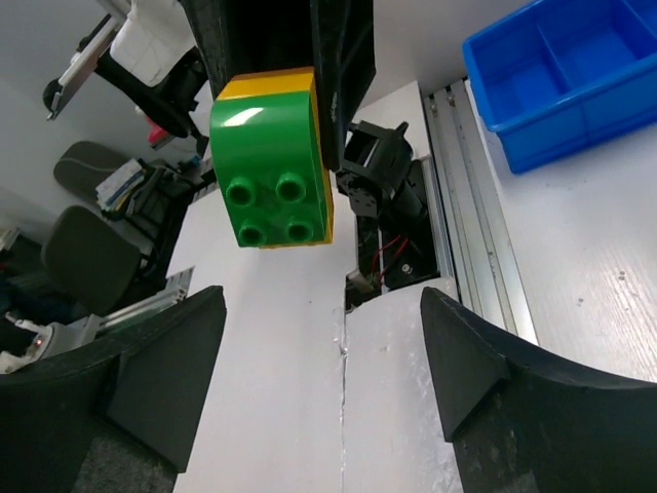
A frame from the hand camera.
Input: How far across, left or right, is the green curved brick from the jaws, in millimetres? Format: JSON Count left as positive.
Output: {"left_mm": 17}
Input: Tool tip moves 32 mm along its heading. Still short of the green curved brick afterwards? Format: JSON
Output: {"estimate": false}
